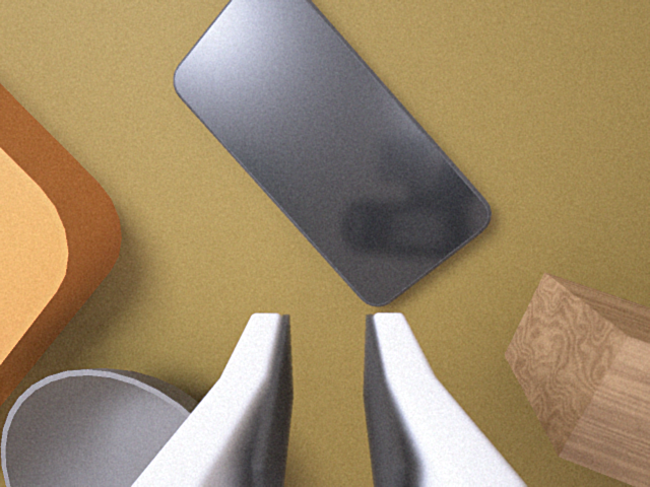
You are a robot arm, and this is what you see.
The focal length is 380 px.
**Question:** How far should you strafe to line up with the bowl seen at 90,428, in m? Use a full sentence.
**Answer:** To line the gripper up with the bowl seen at 90,428, it needs to move 0.144 m to the left.

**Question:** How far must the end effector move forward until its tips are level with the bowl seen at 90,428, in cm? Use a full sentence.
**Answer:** For the fingertips to be even with the bowl seen at 90,428, the arm must advance 10.0 cm.

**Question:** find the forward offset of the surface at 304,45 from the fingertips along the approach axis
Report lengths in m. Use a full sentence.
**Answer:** The forward distance from the fingertips along the gripper's axis to the surface at 304,45 is 0.108 m.

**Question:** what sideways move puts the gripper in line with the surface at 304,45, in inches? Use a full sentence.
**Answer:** Measured sideways from the fingers, the position of the surface at 304,45 is 0.4 in to the left.

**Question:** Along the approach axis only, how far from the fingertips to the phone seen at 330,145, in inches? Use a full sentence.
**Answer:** Counting only the direction the gripper points, the phone seen at 330,145 is ahead of the jaw tips by 3.9 in.

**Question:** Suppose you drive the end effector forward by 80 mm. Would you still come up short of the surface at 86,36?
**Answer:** yes

